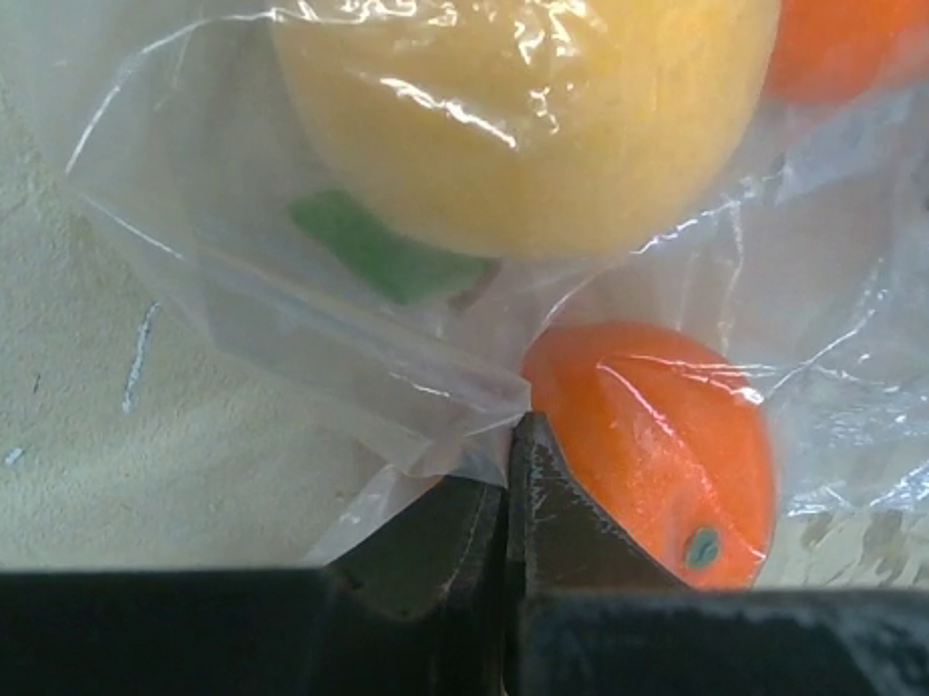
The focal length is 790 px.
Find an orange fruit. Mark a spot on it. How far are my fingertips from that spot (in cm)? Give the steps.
Where the fingertips would meet: pixel (515, 428), depth ≈ 14.8 cm
Orange fruit: pixel (658, 421), depth ≈ 15.8 cm
Forward = object depth − fingertip depth = 15.8 − 14.8 = 1.0 cm
Right of the fingertips ≈ 2.8 cm
Down from the fingertips ≈ 0.0 cm
Straight-line distance = √(forward² + right² + down²) = √(1.0² + 2.8² + 0.0²) = 3.0 cm
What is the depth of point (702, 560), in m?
0.163
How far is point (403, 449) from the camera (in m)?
0.177
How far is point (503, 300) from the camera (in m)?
0.178
